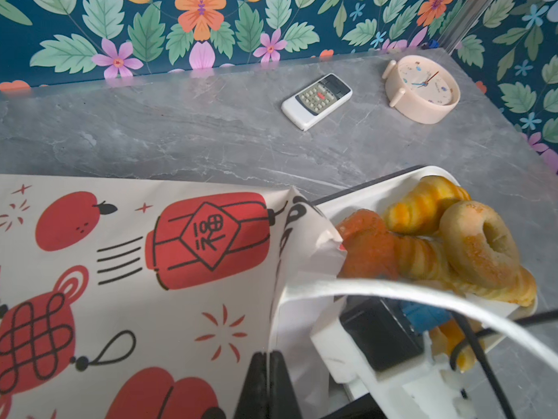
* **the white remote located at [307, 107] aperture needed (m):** 0.06
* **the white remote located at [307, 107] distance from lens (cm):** 41
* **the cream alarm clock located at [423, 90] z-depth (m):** 0.47
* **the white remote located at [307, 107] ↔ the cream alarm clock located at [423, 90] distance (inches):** 9
